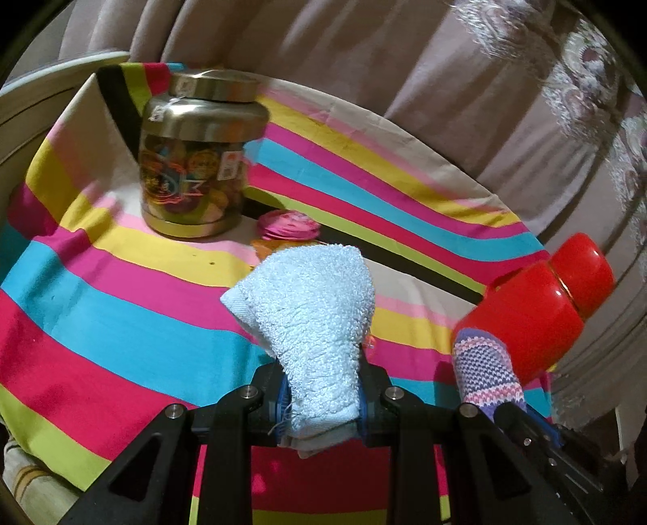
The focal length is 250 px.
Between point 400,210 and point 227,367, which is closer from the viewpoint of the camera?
point 227,367

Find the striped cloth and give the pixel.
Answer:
[100,315]

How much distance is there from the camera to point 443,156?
470 mm

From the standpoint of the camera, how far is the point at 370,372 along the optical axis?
9.1cm

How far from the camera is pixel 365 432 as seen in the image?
6.6cm

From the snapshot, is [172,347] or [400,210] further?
[400,210]

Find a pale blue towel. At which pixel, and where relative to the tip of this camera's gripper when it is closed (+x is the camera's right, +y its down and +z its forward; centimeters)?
[311, 319], offset (-0.3, -1.9, -3.4)

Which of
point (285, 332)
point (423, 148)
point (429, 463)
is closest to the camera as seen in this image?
point (429, 463)

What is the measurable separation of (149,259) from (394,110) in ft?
1.662

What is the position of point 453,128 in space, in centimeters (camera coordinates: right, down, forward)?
(28.9, -32.4, 41.0)

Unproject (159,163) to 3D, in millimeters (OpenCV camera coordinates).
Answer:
(-145, -104, 175)

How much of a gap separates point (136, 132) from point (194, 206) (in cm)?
15.7

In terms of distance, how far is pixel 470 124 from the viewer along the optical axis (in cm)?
39.3

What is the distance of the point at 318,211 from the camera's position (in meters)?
0.381

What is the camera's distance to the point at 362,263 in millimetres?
140

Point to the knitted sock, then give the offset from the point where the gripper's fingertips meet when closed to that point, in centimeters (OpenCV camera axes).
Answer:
[485,372], offset (12.2, 3.4, 1.3)

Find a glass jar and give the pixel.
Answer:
(195, 162)

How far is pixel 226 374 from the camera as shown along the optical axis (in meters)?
0.168

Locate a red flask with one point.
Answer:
(542, 311)

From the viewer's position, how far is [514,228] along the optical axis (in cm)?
48.2

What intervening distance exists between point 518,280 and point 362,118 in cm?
40.7

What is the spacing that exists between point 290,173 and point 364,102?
0.219 meters
